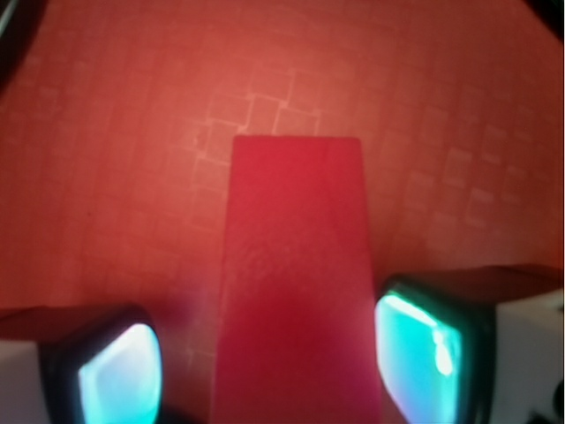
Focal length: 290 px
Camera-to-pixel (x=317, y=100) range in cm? 7.9 cm.
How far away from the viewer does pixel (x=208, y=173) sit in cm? 7.9 cm.
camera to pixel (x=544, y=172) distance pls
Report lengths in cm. 7.7 cm.
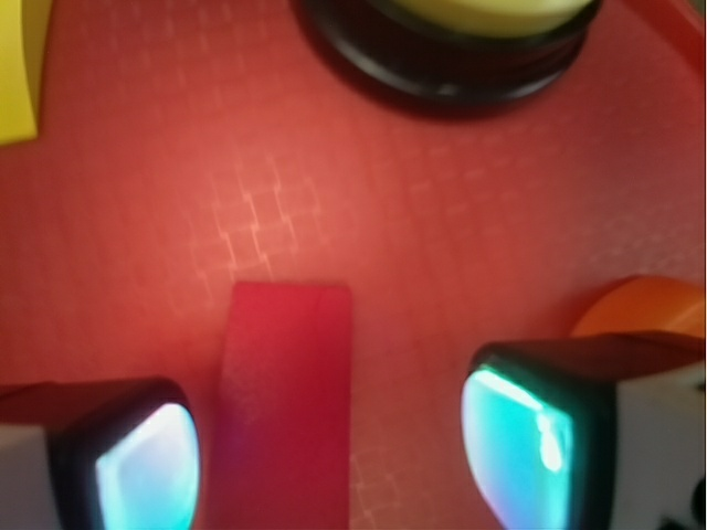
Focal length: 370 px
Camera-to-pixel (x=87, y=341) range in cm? 9.3 cm.
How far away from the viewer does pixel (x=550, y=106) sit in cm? 10.3 cm.
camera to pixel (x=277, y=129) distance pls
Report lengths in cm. 9.8 cm.
